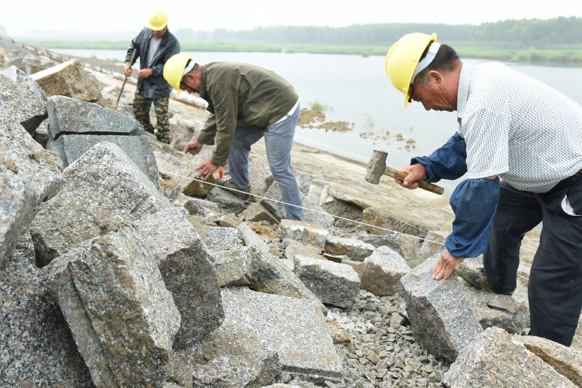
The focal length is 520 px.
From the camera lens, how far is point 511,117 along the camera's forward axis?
3011 millimetres

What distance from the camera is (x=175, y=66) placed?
5.22 m

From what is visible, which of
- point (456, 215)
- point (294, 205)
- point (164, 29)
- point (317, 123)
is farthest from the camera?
point (317, 123)

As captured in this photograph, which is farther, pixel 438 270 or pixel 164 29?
pixel 164 29

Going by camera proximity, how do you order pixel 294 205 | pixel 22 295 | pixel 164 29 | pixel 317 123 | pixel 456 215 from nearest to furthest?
1. pixel 22 295
2. pixel 456 215
3. pixel 294 205
4. pixel 164 29
5. pixel 317 123

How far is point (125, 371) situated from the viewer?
1969mm

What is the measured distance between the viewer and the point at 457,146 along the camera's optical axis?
370 centimetres

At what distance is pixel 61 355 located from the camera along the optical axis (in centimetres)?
211

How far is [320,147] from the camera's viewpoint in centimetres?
1566

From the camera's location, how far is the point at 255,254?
3.61 metres

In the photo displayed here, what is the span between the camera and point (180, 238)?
98.8 inches

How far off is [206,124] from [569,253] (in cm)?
378

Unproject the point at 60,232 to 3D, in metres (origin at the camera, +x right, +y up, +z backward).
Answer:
(-1.25, -0.21, -2.78)

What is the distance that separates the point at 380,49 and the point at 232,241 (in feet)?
192

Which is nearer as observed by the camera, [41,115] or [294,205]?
[41,115]

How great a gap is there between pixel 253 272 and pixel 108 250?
180 centimetres

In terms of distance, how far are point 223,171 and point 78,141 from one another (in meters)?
2.90

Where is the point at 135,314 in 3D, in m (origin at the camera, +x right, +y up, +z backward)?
(-0.57, -0.44, -1.89)

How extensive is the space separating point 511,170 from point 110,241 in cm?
243

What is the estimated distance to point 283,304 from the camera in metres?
3.30

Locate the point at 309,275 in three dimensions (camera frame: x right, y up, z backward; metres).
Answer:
(0.15, -0.63, -4.02)

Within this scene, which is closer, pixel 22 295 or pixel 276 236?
pixel 22 295

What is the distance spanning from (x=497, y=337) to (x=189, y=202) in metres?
3.19
